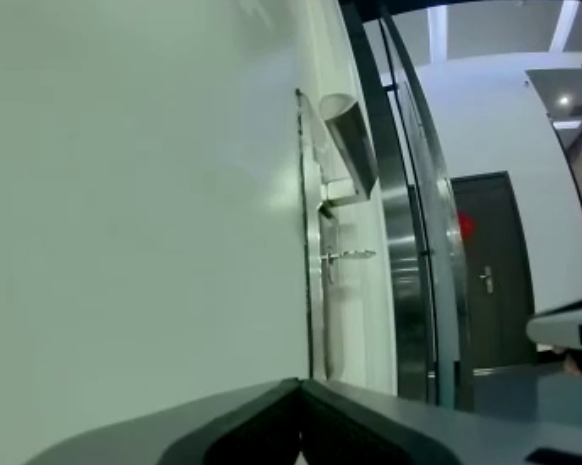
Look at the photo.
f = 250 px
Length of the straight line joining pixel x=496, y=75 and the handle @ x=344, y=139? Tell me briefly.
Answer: 4743 mm
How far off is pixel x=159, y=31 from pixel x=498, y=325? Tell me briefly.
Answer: Approximately 3440 mm.
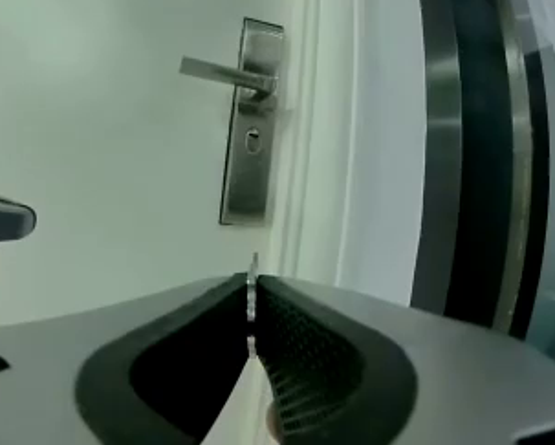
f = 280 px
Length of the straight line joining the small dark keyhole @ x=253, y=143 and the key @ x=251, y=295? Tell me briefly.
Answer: 324 mm
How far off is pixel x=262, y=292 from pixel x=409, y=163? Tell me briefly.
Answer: Approximately 488 mm.
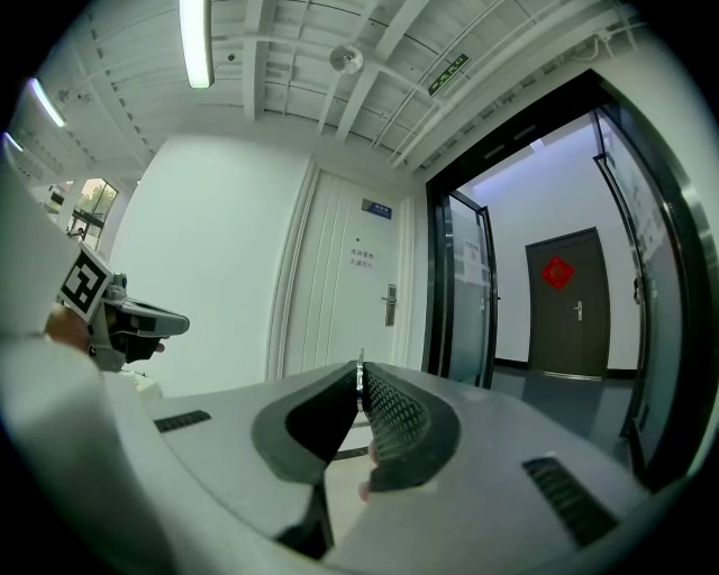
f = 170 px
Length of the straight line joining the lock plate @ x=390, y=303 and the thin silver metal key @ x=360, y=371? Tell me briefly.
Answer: 1286 mm
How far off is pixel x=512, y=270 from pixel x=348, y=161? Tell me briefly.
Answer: Approximately 3192 mm.
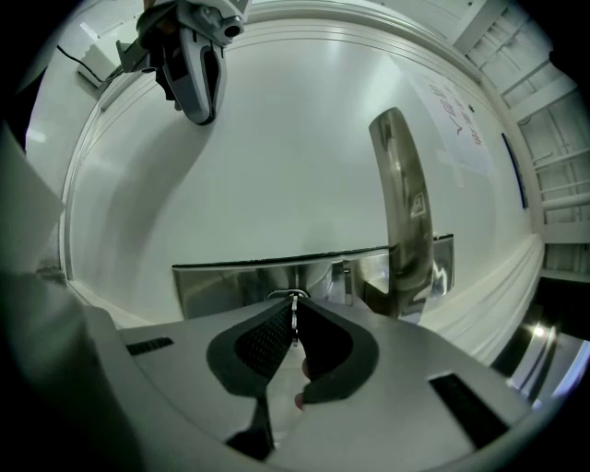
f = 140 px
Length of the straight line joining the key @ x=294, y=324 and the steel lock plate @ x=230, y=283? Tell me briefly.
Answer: 69 mm
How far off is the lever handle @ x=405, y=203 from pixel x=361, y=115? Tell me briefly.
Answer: Approximately 149 mm.
